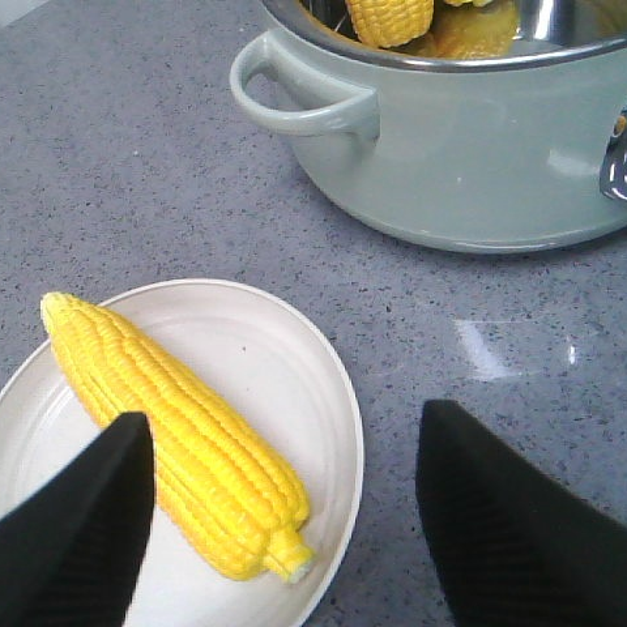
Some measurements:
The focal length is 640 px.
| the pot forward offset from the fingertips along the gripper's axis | 16.0 centimetres |
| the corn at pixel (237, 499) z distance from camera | 26.3 centimetres |
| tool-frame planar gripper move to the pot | 10.8 centimetres right, then 2.8 centimetres up |
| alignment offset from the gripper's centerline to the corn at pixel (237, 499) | 1.8 centimetres left, then 10.6 centimetres down |
